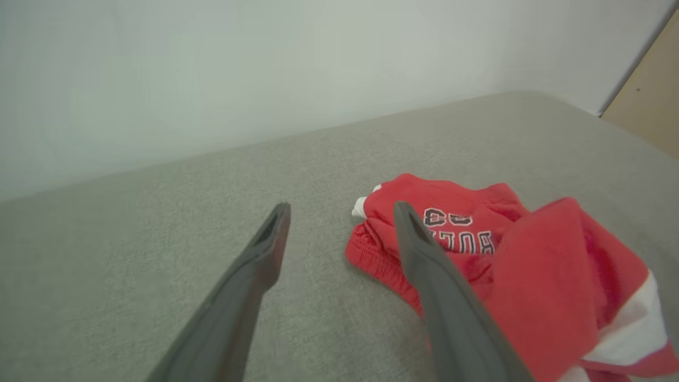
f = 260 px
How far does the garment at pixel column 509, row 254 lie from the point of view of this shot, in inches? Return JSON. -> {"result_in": 5.2}
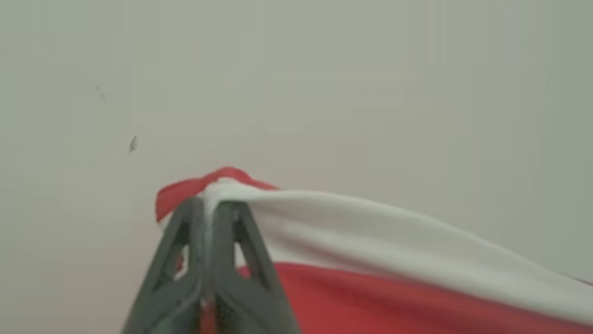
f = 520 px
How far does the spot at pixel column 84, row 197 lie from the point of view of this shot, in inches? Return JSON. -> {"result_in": 11.2}
